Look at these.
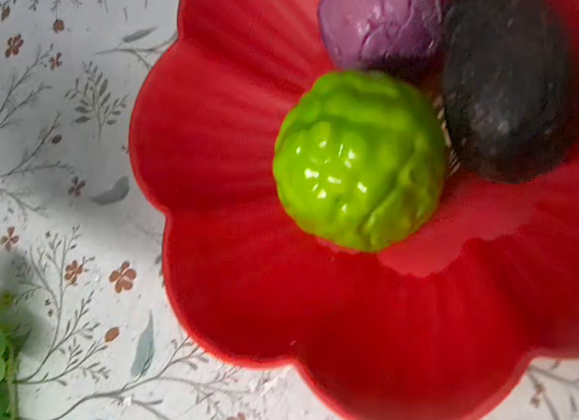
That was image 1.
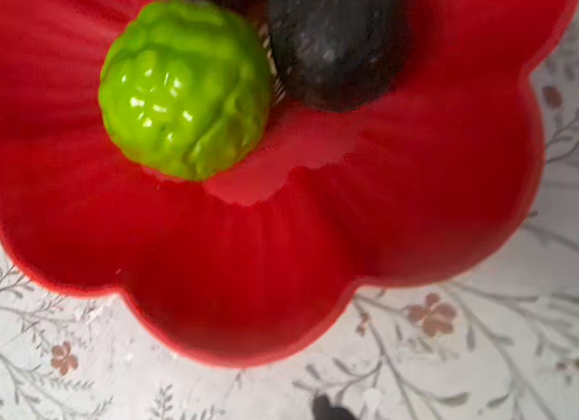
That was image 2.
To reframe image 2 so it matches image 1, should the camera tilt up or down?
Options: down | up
up
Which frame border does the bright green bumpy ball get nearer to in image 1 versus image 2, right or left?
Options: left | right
right
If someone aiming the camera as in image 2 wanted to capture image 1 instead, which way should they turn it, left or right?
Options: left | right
left
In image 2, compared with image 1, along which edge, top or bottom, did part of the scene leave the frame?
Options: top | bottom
top
